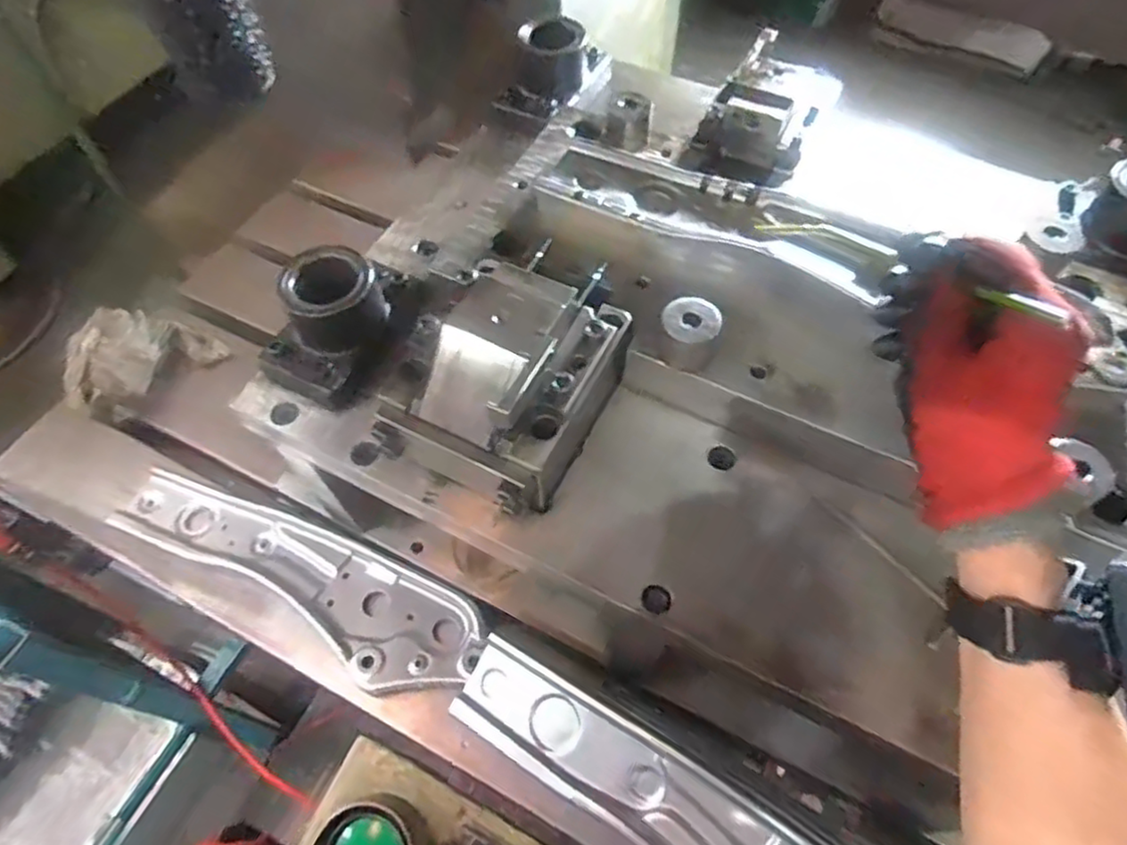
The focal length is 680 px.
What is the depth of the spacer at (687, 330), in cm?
48.5
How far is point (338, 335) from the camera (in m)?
0.50
